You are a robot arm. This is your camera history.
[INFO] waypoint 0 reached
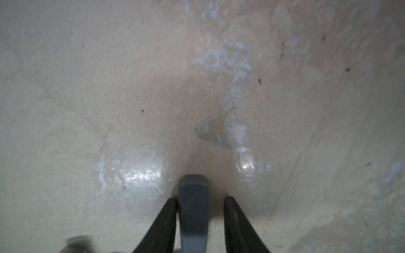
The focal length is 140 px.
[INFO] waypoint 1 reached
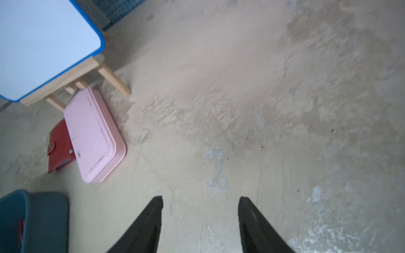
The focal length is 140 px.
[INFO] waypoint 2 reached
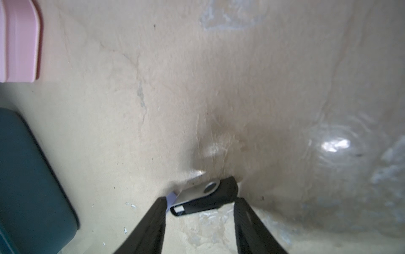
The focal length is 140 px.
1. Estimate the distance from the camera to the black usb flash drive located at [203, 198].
about 9.6 cm
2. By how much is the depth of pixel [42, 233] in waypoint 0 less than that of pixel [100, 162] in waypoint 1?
14.8 cm
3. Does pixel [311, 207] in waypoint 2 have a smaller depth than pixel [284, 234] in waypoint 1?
yes
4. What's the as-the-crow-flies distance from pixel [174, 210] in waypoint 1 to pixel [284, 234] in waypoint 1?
about 14.5 cm
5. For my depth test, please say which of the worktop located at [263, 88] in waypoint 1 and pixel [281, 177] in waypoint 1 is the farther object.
the worktop located at [263, 88] in waypoint 1
